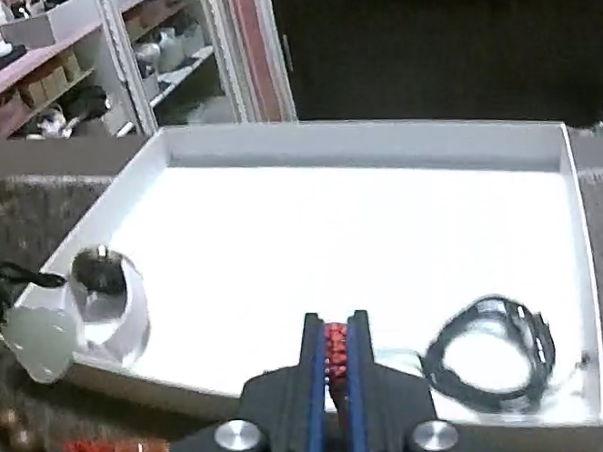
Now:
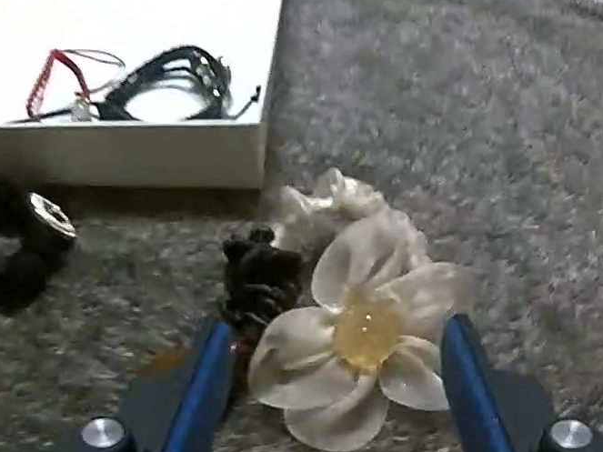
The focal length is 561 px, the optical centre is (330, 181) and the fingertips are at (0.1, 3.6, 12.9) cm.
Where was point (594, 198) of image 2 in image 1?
out of view
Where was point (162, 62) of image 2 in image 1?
[475, 307]
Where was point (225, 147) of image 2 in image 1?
[570, 436]
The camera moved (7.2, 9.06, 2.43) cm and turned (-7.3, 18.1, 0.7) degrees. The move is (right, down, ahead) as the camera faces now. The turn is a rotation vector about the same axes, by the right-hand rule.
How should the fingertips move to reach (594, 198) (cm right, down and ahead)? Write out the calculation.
Same point in image 1: out of view, so can't triangulate
Estimated depth ≈ 22.9 cm
Right of the camera ≈ 11.7 cm
Down from the camera ≈ 0.8 cm
From the fingertips = (right, down, depth) − fingertips = (11.7, 0.8, 22.9) − (0.1, 3.6, 12.9) = (11.6, -2.8, 10.0) cm
Would closing now pinch that exact spot? no
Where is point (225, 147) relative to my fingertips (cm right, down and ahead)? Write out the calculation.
Same point in image 1: (570, 436)
Lens distortion: too large to triangulate
Estimated depth ≈ 21.1 cm
Right of the camera = (x − centre x) × depth ÷ focal length = (225 − 330) × 21.1 ÷ 561 = -3.9 cm
Down from the camera = (y − centre y) × depth ÷ focal length = (147 − 181) × 21.1 ÷ 561 = -1.3 cm
From the fingertips = (right, down, depth) − fingertips = (-3.9, -1.3, 21.1) − (0.1, 3.6, 12.9) = (-4.0, -4.9, 8.2) cm
Would closing now pinch that exact spot? no
